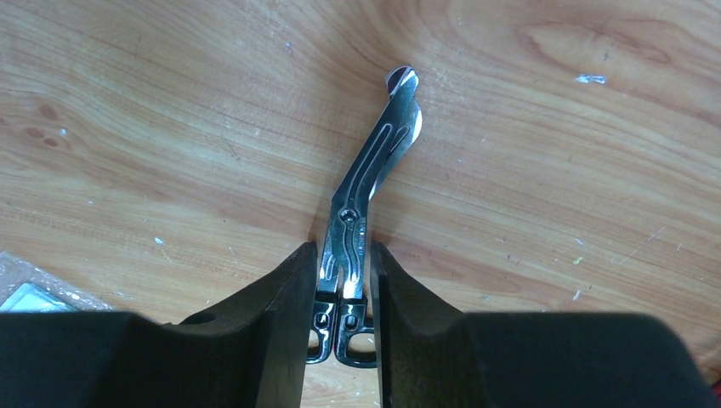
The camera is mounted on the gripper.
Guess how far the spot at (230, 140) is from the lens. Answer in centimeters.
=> Roughly 12.7 cm from the viewpoint.
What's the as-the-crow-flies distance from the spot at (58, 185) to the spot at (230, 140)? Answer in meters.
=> It's about 0.071 m.
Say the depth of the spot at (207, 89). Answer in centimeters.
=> That's 11.8 cm.
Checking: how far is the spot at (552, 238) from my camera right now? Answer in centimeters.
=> Somewhere near 14.8 cm.
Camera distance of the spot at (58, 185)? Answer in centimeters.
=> Somewhere near 13.7 cm.
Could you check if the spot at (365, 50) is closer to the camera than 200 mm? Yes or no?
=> Yes.
